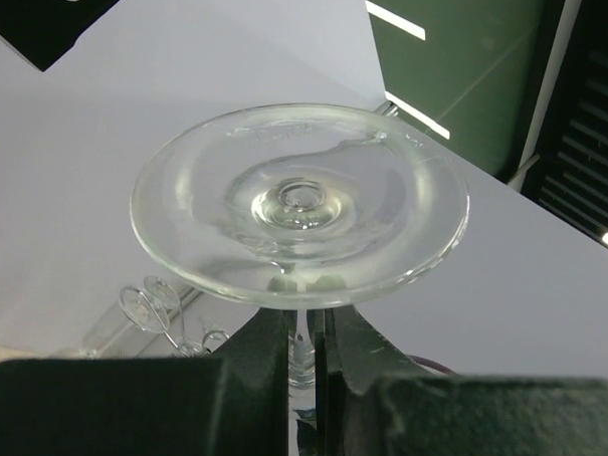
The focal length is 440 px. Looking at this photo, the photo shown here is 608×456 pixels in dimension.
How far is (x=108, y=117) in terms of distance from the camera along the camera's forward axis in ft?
2.138

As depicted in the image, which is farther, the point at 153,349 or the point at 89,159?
the point at 89,159

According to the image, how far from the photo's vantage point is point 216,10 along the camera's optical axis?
65.7 cm

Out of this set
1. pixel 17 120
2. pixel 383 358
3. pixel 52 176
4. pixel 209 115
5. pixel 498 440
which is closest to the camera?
pixel 498 440

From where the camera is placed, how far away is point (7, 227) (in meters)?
0.658

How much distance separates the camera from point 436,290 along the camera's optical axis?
0.892 m

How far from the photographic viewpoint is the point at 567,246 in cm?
86.7

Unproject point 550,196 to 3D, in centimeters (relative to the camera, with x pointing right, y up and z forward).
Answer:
(173.4, 22.3, 301.1)

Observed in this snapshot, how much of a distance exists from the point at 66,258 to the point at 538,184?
10.269 ft

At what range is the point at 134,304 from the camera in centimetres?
46.3

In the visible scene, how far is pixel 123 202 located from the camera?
0.768m

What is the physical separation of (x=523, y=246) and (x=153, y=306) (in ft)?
2.433

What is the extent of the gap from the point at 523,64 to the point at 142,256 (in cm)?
246.0

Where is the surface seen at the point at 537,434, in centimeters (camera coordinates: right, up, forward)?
(1.7, -1.5, 3.1)

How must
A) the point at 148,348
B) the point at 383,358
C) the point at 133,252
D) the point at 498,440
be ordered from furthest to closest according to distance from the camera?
the point at 133,252 > the point at 148,348 > the point at 383,358 > the point at 498,440

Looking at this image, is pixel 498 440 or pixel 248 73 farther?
pixel 248 73

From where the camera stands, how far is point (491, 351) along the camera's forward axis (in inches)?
32.31

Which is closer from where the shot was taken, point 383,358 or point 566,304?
point 383,358

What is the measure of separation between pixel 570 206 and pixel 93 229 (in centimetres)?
310.7

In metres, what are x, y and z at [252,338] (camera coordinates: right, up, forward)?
(-0.011, -0.023, 0.091)

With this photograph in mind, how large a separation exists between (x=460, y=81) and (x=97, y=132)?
2.034 m

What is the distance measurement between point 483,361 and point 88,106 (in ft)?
2.635

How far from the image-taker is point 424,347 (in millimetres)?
853
